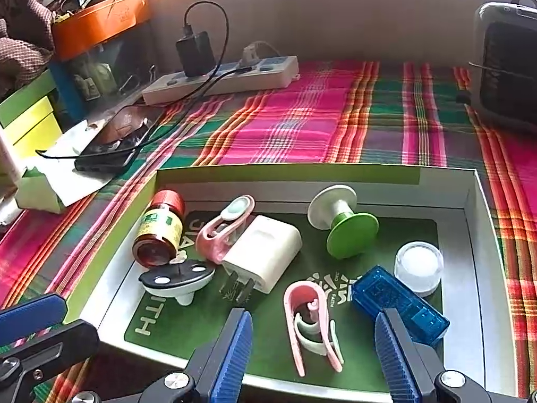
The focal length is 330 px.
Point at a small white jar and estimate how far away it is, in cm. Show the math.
Location: (419, 267)
Opposite edges: (399, 249), (440, 281)
Size in the image = sqrt((440 - 399)**2 + (281 - 249)**2) = 52 px
True size ~ 2.9 cm
Depth = focal length * true size / size in the image = 330 * 2.9 / 52 = 18.4 cm
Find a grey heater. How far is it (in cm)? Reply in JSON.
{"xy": [526, 75], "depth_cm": 24.0}
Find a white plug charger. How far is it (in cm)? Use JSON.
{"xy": [263, 253], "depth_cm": 18.5}
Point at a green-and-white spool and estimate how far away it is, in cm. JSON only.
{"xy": [342, 221], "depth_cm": 17.7}
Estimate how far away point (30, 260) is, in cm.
24.5
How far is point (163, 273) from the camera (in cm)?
18.2
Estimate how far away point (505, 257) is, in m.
0.186
